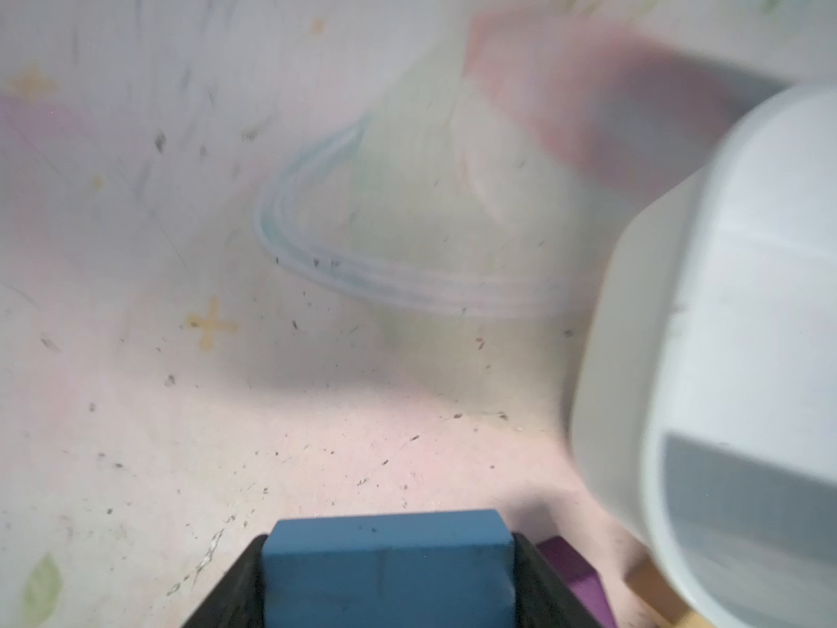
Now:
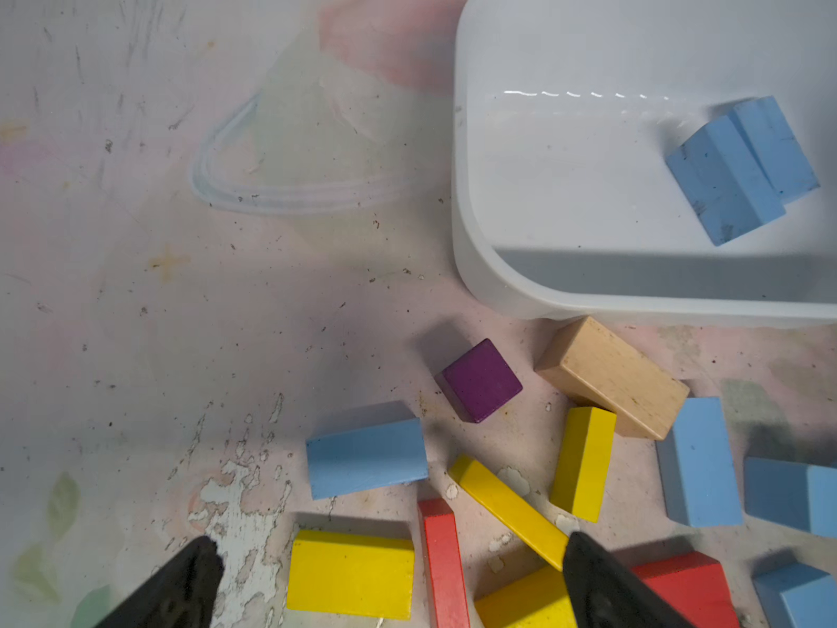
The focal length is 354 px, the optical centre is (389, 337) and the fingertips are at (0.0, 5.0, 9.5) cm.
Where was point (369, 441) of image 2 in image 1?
out of view
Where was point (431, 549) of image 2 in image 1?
out of view
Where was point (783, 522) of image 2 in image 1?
out of view
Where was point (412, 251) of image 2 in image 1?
[516, 391]
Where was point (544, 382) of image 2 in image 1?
[631, 597]
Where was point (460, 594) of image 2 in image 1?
out of view
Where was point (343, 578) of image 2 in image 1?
out of view
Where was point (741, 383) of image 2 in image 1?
out of view
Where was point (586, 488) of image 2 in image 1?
out of view
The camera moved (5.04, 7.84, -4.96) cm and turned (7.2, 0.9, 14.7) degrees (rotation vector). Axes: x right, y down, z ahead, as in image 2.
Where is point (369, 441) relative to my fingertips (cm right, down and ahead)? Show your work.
In image 1: out of view, so can't triangulate
Estimated depth ≈ 18.5 cm
Right of the camera ≈ -1.0 cm
Down from the camera ≈ 5.1 cm
From the fingertips = (right, down, depth) − fingertips = (-1.0, 5.1, 18.5) − (0.0, 5.0, 9.5) = (-1.0, 0.1, 9.0) cm
Between the fingers? no
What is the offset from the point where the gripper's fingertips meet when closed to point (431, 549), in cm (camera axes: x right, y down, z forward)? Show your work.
In image 1: out of view, so can't triangulate
Estimated depth ≈ 16.3 cm
Right of the camera ≈ 1.9 cm
Down from the camera ≈ 9.1 cm
From the fingertips = (right, down, depth) − fingertips = (1.9, 9.1, 16.3) − (0.0, 5.0, 9.5) = (1.9, 4.1, 6.8) cm
Between the fingers? no
